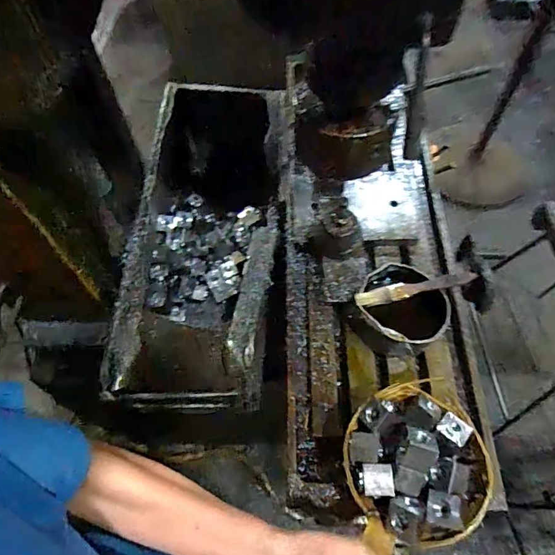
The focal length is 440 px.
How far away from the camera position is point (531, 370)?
1.50 meters

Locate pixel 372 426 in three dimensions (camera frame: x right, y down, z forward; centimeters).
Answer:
(9.6, 15.0, 44.4)

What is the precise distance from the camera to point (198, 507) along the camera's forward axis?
1.232 ft

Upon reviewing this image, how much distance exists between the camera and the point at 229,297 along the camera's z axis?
2.540 feet

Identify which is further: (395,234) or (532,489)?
(532,489)

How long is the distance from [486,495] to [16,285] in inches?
27.56

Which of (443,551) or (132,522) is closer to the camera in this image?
(132,522)

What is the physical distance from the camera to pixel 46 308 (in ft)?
2.42

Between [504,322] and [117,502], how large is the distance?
5.103 feet

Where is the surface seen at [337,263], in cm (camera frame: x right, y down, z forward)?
(8.0, -1.9, 59.4)

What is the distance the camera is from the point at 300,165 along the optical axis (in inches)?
29.60

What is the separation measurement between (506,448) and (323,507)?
1.18 metres

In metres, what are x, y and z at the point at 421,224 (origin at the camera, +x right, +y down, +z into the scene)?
(0.220, -0.081, 0.676)

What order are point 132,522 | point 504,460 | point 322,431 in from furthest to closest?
point 504,460 > point 322,431 > point 132,522

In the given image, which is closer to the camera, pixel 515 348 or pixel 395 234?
pixel 395 234

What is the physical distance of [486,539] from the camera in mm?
1220

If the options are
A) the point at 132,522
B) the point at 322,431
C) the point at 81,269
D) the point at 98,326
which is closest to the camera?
the point at 132,522

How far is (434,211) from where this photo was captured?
0.69 metres

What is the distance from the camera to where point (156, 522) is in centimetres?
37.4

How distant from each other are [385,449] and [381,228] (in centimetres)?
32.9

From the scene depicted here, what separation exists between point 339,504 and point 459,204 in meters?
1.64

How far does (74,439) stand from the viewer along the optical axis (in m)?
0.38

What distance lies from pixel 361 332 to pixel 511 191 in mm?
2117
